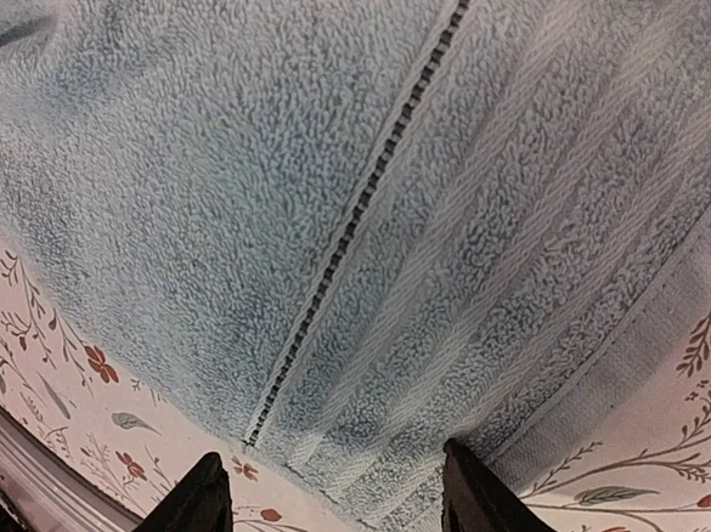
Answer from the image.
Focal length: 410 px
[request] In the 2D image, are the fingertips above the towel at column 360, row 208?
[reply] no
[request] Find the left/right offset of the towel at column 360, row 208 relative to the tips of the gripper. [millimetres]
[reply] right 4
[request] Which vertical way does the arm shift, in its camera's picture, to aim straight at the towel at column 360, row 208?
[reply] up
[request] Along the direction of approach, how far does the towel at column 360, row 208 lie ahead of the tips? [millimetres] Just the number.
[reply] 14
